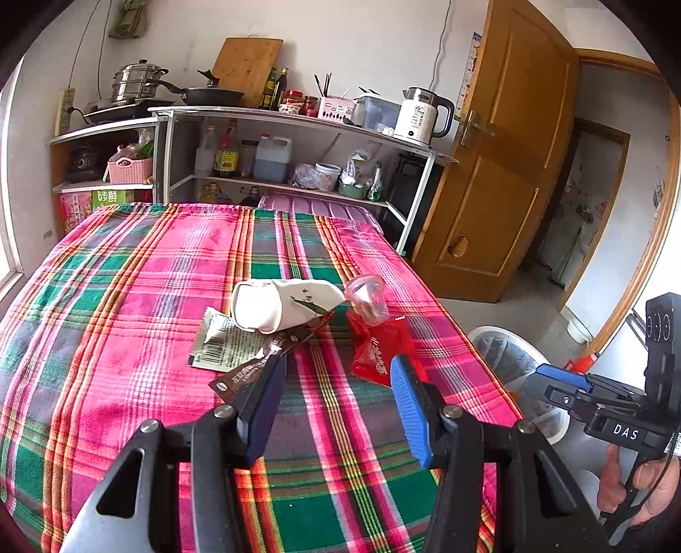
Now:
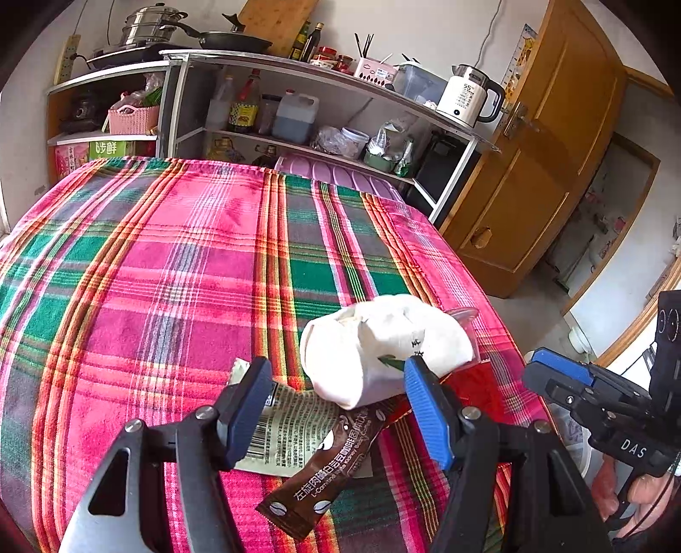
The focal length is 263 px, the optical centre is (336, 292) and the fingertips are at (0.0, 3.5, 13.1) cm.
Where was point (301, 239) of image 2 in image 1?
[261, 250]
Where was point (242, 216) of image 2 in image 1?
[221, 240]
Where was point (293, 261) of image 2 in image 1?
[254, 264]
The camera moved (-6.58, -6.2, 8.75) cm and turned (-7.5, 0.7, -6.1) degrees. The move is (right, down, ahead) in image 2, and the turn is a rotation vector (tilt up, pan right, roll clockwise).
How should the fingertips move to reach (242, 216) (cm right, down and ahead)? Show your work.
Same point in image 1: (221, 240)
Lens distortion: too large to triangulate
Depth by eye: about 24.7 cm
Right of the camera: about -9.5 cm
Down from the camera: about -7.7 cm
Offset = (right, down, depth) - fingertips = (-9.5, -7.7, 24.7) - (0.0, 3.5, 13.1) = (-9.5, -11.2, 11.6) cm
Would closing now pinch that exact spot? no
